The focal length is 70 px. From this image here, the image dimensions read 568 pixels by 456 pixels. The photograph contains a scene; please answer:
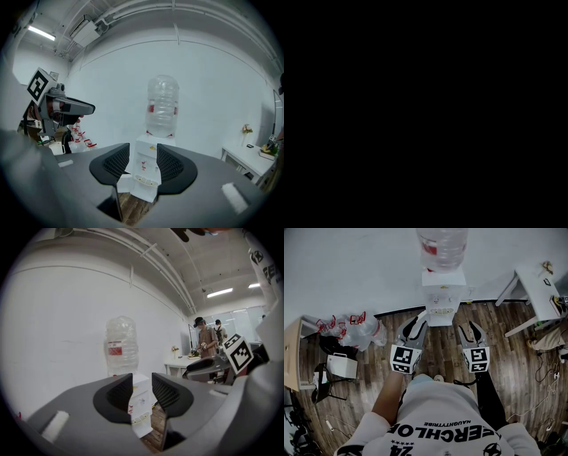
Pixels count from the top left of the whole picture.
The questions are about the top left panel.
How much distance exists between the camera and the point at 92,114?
1.068 meters

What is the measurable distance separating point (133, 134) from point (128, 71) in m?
0.848

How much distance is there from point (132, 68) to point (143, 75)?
20.8 centimetres

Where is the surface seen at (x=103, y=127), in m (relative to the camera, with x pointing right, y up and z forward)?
(-0.628, -0.252, 0.971)

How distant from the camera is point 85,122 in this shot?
115.6 centimetres

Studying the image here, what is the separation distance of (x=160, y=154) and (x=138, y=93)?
2.503 ft

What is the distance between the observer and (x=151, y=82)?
0.496m

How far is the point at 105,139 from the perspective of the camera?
3.122ft

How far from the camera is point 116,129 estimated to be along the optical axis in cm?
88.8

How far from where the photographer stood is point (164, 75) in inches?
18.44

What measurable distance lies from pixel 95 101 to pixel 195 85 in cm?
149.5

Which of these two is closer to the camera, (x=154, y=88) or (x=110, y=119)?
(x=154, y=88)

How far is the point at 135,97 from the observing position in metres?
0.809

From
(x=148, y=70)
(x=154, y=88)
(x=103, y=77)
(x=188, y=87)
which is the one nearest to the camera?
(x=154, y=88)

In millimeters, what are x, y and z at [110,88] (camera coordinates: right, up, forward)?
(-485, 359, 944)

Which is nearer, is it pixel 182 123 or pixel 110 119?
pixel 182 123

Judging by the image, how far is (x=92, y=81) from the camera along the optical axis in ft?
3.691

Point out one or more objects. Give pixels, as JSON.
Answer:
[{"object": "white panel", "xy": [124, 182]}, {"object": "dispenser", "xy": [148, 174]}]
